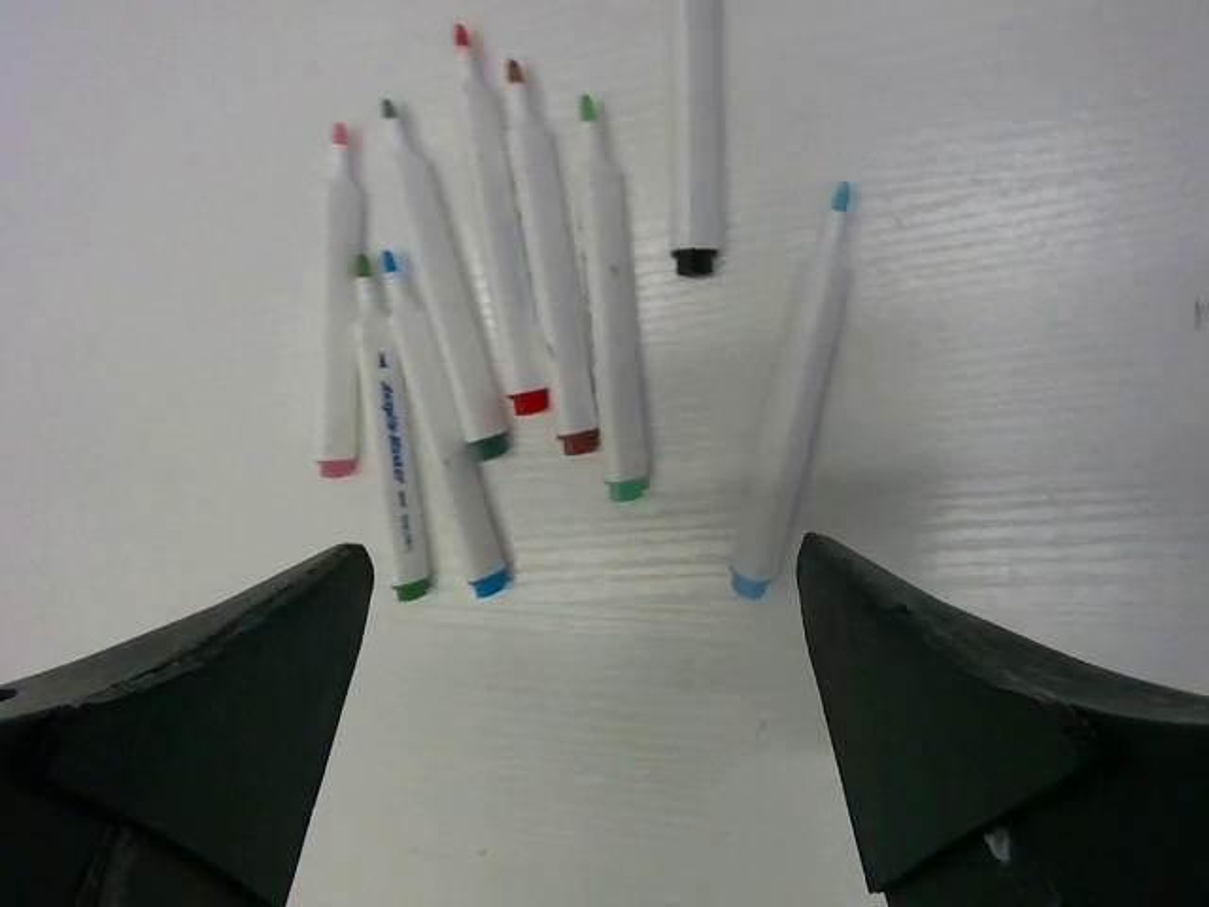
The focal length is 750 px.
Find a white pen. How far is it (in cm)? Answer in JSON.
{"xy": [796, 397], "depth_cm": 20.3}
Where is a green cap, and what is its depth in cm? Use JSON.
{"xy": [412, 590], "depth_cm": 25.2}
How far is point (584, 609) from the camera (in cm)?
23.6
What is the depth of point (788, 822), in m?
0.228
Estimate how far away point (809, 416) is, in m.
0.203
